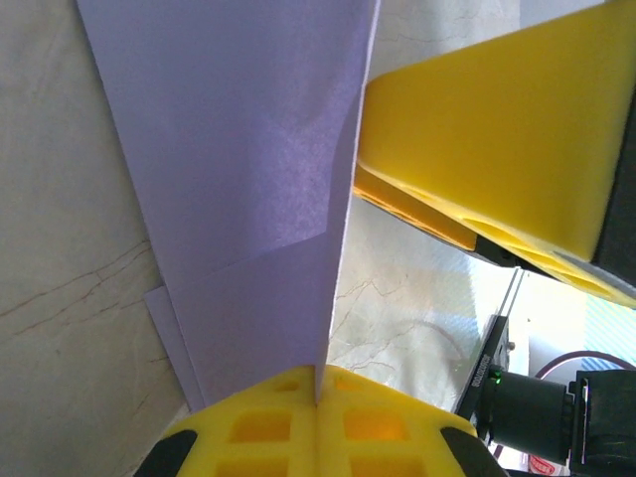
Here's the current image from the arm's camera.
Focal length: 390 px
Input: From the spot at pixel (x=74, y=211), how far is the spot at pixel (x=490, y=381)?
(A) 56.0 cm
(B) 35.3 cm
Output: (B) 35.3 cm
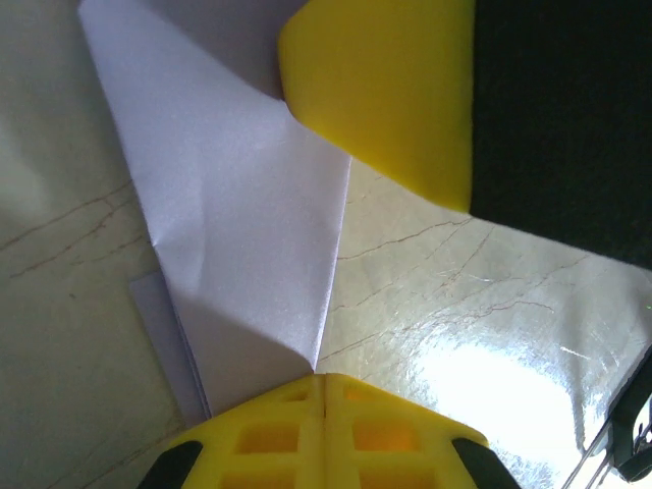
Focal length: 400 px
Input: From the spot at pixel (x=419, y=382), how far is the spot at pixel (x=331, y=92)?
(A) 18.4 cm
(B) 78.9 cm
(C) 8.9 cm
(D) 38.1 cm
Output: (C) 8.9 cm
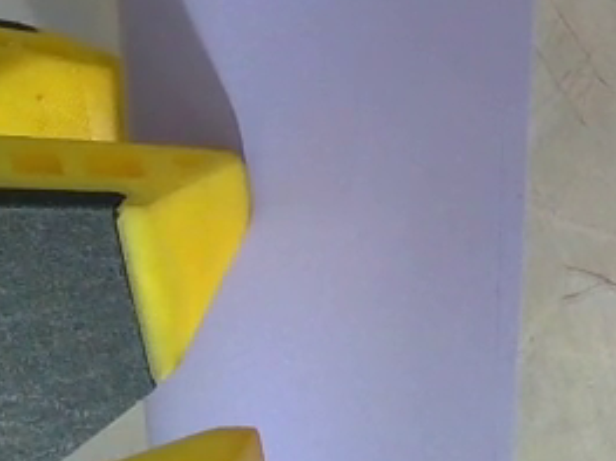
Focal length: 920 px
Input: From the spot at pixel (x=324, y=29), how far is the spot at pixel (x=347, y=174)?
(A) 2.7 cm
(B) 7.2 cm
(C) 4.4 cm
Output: (A) 2.7 cm
